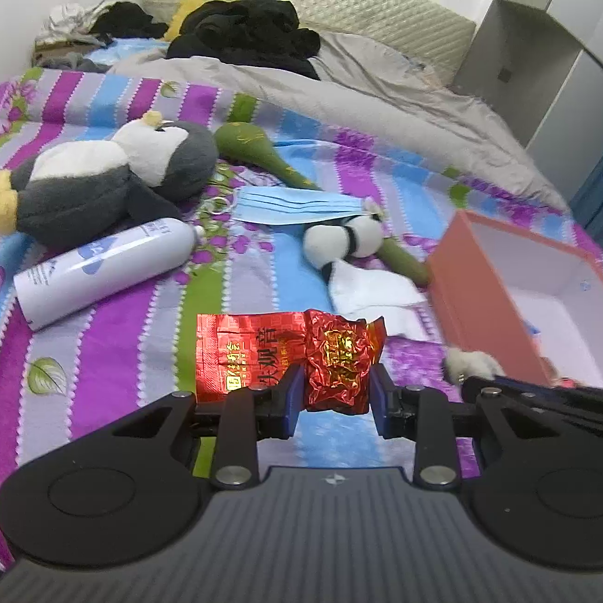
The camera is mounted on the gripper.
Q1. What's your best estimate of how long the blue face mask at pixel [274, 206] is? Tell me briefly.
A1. Best guess, 18.2 cm.

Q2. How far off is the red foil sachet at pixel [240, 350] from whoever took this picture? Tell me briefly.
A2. Estimated at 16.7 cm.

